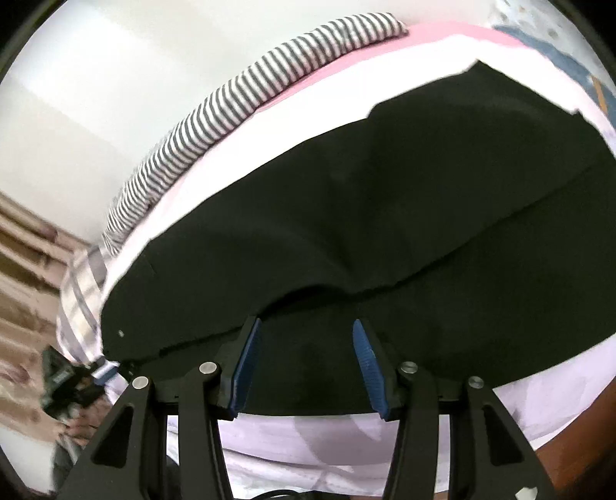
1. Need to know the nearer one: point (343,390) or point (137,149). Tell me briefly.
Point (343,390), I think.
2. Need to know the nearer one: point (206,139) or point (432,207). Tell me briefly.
Point (432,207), I think.
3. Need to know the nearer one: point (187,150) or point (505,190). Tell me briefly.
Point (505,190), I think.
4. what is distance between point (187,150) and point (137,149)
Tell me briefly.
Around 0.306 m, point to point.
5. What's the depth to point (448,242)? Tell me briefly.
0.122 m.
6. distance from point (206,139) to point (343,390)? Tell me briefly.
About 0.476 m.
